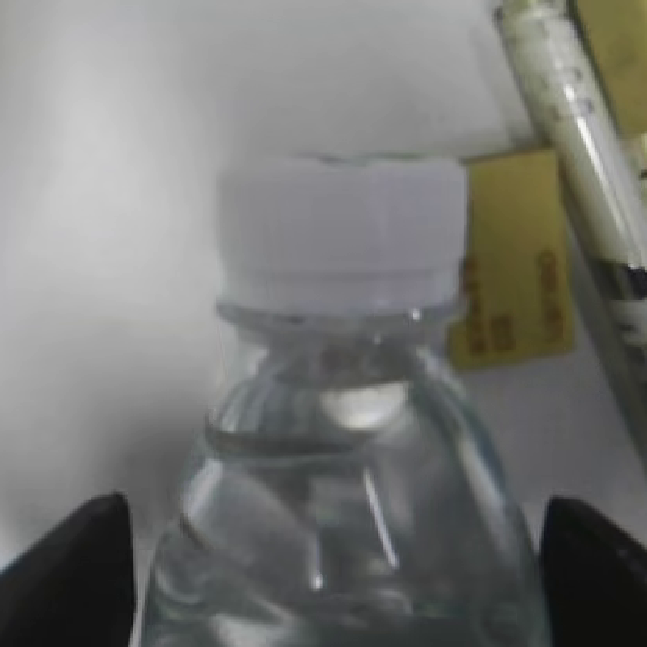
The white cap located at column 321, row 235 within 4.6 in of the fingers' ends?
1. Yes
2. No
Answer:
1
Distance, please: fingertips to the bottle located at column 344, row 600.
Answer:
1.7 cm.
